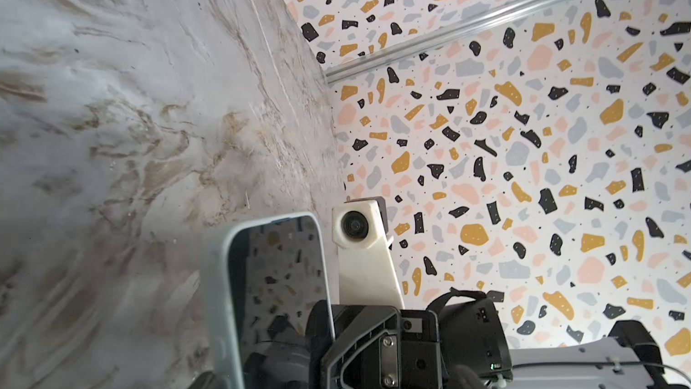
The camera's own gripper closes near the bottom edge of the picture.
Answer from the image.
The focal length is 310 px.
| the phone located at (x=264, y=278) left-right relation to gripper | left |
